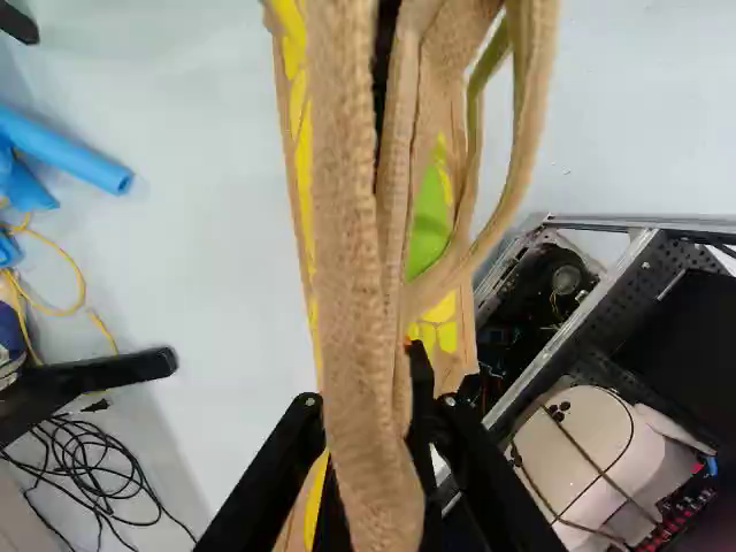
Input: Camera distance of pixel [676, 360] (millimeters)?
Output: I'd estimate 272 mm.
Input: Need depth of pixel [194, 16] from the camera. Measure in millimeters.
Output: I'd estimate 490 mm.
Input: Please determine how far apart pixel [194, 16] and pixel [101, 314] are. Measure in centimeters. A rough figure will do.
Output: 65 cm
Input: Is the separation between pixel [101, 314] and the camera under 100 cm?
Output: Yes
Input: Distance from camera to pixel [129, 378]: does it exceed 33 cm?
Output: Yes
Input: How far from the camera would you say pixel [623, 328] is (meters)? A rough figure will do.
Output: 0.32 m or so.
